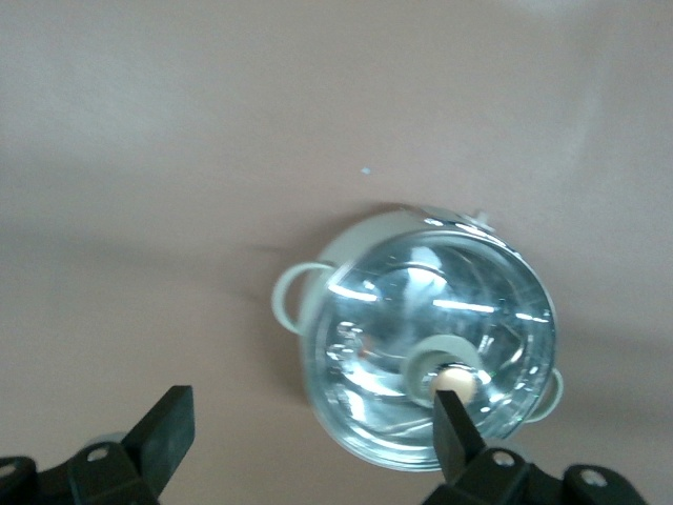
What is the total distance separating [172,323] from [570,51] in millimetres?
567

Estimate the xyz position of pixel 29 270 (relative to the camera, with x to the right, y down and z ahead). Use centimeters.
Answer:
(-35.4, 1.6, 46.2)

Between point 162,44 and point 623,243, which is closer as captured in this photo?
point 162,44

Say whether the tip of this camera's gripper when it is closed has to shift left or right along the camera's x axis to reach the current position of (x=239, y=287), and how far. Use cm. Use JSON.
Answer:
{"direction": "left", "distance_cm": 11.0}

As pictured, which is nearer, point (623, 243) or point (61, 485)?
point (61, 485)

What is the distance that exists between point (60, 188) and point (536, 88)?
1.821 feet

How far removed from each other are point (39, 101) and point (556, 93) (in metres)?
0.579

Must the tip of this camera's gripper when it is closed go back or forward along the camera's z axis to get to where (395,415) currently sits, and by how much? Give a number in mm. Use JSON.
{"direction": "forward", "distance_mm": 252}

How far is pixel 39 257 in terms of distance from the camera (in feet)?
1.509

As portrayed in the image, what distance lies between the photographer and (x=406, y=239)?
370 mm

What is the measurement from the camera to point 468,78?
465 mm

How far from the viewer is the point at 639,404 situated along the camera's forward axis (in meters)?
0.570

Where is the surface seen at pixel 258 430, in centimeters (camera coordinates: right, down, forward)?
(-10.5, 22.4, 52.4)

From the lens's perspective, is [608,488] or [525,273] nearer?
[608,488]

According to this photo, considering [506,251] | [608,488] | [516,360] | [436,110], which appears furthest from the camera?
[436,110]

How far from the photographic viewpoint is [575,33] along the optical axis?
0.466m

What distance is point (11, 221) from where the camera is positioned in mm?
450

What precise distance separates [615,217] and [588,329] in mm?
151

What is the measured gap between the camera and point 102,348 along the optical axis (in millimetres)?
486

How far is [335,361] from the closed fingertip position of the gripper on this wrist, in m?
0.238

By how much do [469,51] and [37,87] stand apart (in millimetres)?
472

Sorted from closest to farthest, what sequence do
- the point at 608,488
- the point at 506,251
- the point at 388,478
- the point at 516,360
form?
the point at 608,488 → the point at 506,251 → the point at 516,360 → the point at 388,478

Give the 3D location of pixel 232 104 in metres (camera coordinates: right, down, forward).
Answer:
(-0.118, -0.168, 0.448)

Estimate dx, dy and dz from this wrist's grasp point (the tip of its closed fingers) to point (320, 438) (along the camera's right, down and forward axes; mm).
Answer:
(-15, 176, 370)

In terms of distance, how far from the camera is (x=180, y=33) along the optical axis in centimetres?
43.0

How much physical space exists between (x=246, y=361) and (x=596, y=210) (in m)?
0.478

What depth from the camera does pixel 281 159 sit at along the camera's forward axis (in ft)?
1.520
